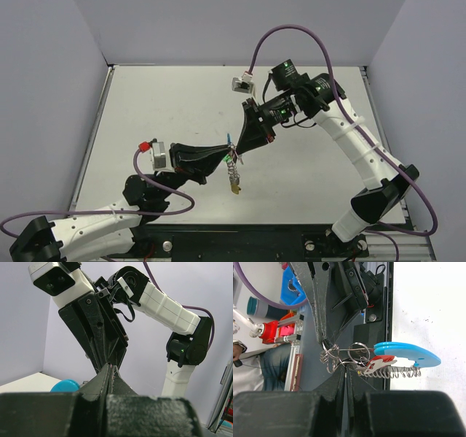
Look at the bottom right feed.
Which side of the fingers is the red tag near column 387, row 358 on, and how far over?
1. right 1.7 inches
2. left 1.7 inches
1. right 1.7 inches

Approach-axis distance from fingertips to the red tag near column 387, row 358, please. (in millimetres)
8 millimetres

